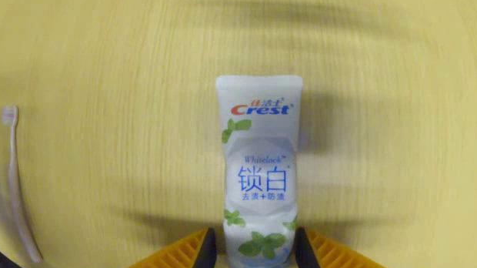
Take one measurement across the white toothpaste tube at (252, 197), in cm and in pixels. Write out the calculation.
Actual span ≈ 3.4 cm
Opposite edges: (225, 197), (295, 198)
Span in pixels = √((295 − 225)² + (198 − 197)²) = 70 px
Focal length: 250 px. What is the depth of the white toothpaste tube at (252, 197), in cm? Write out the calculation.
Distance from the camera = focal length × actual span / span in pixels = 250 × 3.4 / 70 = 12.1 cm
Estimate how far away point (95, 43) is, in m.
0.149
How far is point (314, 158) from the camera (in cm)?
13.5
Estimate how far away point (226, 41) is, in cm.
14.3
